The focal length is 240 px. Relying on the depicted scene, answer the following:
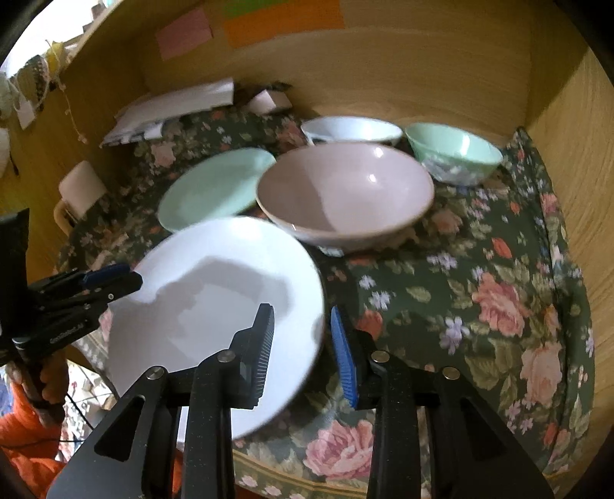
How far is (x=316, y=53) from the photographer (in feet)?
0.928

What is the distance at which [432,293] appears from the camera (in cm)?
16.1

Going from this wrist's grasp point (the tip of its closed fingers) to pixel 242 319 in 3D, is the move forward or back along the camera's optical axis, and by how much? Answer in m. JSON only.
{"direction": "forward", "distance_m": 0.039}

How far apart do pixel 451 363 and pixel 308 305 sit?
0.349 feet

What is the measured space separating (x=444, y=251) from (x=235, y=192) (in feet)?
0.871

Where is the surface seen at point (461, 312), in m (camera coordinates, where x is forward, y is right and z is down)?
(0.144, 0.120, 0.043)

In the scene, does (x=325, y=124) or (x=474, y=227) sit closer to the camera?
(x=474, y=227)

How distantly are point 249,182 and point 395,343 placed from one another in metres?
0.273

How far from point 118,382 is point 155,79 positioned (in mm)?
604

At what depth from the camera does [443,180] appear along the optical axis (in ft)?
0.827

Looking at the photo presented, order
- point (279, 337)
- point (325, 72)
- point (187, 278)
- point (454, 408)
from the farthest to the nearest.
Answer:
point (325, 72), point (187, 278), point (279, 337), point (454, 408)

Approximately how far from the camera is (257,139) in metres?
0.339

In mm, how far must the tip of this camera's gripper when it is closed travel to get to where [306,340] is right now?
16

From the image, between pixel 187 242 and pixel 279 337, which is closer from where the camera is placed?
pixel 279 337

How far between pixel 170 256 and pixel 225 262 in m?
0.059

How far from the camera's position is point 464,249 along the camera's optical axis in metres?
0.191

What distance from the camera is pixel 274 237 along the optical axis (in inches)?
7.19

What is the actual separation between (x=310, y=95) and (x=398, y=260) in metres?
0.335

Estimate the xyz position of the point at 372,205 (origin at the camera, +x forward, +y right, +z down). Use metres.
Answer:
(0.236, 0.074, -0.050)

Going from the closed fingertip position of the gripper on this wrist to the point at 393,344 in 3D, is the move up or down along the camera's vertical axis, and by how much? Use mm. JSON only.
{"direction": "down", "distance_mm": 24}

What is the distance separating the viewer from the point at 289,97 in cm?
36.4

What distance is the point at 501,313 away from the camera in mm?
134

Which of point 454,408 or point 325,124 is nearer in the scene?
point 454,408

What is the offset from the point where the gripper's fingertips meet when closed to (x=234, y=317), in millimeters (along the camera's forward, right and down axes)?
(38, -51, 10)

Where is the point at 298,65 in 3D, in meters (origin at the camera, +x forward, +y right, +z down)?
(0.309, -0.004, -0.320)

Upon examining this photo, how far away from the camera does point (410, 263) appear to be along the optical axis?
0.188 m

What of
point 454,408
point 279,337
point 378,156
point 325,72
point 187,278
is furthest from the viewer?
point 325,72
